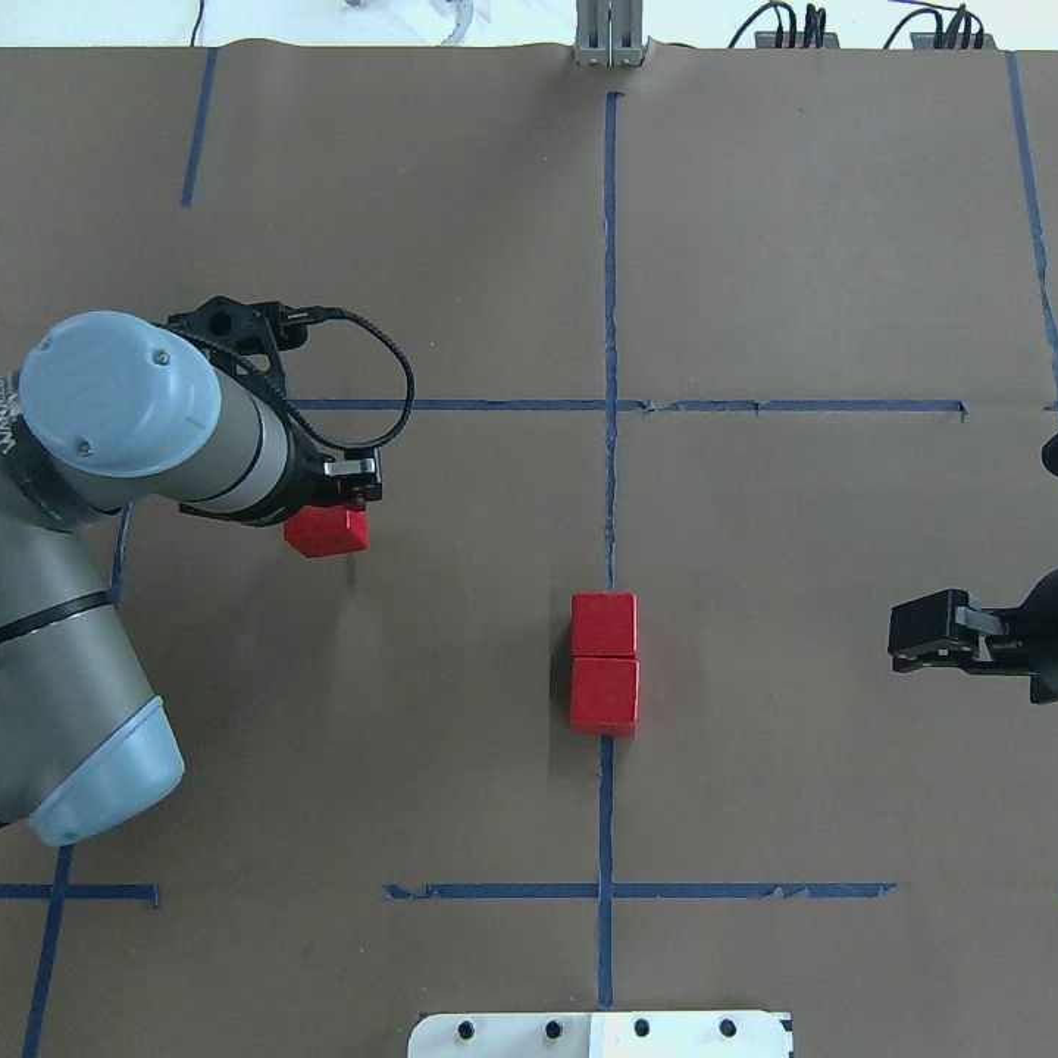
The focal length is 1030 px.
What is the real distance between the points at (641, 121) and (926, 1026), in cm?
83.0
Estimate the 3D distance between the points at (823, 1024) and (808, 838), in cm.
12.7
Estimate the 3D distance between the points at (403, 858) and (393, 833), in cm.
2.0
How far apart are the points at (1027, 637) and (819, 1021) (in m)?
0.371
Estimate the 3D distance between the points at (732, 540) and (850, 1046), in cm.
38.5
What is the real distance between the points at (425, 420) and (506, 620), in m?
0.197
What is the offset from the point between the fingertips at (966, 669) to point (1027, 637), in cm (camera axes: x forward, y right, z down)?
-11.8, -0.7, -3.2
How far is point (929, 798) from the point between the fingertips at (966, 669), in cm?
19.6
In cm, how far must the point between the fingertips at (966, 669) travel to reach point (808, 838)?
21.6
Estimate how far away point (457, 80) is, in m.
1.026
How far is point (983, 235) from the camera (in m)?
0.970
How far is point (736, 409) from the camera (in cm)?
89.7
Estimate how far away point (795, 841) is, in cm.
76.9
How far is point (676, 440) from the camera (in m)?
0.889
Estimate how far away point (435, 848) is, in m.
0.764
